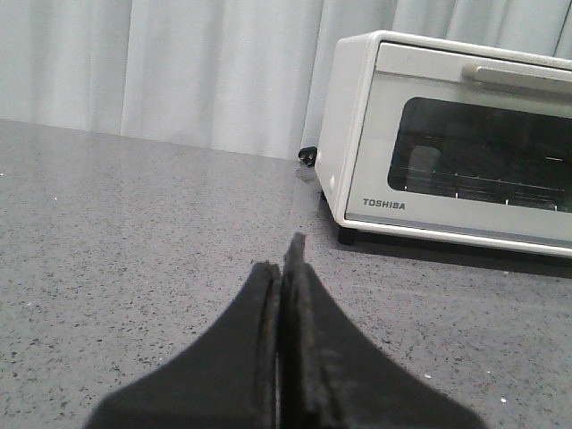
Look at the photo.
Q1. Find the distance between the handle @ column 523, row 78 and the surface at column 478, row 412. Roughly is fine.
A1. The distance is about 27 centimetres.

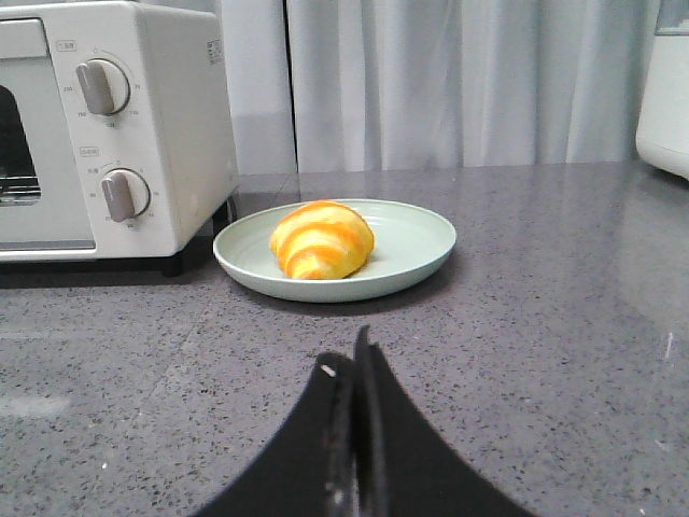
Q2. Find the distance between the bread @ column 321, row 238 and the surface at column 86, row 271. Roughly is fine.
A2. The distance is about 21 centimetres.

